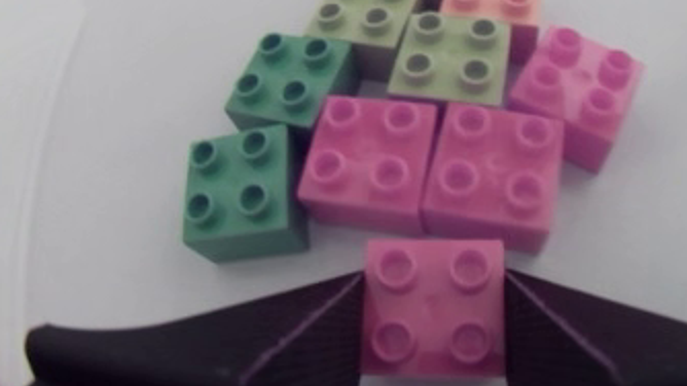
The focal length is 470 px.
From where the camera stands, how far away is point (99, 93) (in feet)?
0.61

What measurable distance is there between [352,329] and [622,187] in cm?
8.6

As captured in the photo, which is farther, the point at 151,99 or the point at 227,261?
the point at 151,99

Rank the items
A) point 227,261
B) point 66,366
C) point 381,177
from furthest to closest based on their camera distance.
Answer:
1. point 227,261
2. point 381,177
3. point 66,366

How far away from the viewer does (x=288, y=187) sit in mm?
121

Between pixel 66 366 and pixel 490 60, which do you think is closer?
pixel 66 366

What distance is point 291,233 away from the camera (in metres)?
0.12

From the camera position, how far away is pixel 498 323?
0.311 ft

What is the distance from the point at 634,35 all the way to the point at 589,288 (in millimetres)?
95

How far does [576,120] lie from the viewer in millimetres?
108

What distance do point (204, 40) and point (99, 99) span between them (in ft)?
0.18

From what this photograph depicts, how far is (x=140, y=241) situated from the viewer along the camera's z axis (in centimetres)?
14.8

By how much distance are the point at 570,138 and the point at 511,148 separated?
2.0cm

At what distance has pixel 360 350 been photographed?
3.91 inches

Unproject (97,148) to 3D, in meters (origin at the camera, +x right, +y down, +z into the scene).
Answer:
(-0.101, -0.016, 0.172)

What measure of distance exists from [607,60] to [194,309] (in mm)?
140

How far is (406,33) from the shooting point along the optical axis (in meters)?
0.13

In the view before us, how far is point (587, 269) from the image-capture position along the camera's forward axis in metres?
0.11

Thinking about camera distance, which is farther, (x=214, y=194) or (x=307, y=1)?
(x=307, y=1)

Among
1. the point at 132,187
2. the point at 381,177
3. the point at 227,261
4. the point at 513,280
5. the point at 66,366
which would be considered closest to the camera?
the point at 66,366

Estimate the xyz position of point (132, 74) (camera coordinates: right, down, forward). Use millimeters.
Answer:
(-94, -49, 184)

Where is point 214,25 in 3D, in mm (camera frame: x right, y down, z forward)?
(-57, -69, 184)

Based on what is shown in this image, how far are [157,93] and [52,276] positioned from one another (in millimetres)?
83
